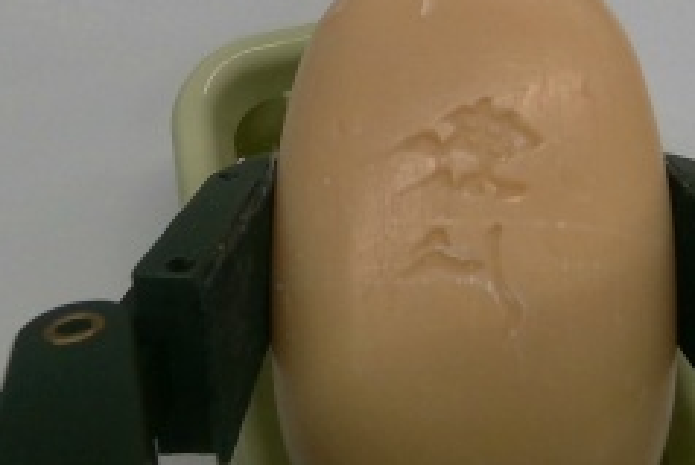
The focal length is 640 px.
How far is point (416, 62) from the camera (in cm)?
8.2
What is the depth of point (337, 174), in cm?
7.9
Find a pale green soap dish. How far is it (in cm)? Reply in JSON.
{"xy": [232, 97], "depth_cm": 13.5}
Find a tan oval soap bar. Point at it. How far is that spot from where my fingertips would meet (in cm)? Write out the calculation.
Where the fingertips would meet: at (451, 206), depth ≈ 11.4 cm
Tan oval soap bar: at (477, 302), depth ≈ 7.3 cm
Forward = object depth − fingertip depth = 7.3 − 11.4 = -4.1 cm
Right of the fingertips ≈ 0.0 cm
Down from the fingertips ≈ 0.8 cm
Total distance = √(forward² + right² + down²) = √((-4.1)² + 0.0² + 0.8²) = 4.2 cm
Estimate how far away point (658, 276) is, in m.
0.080
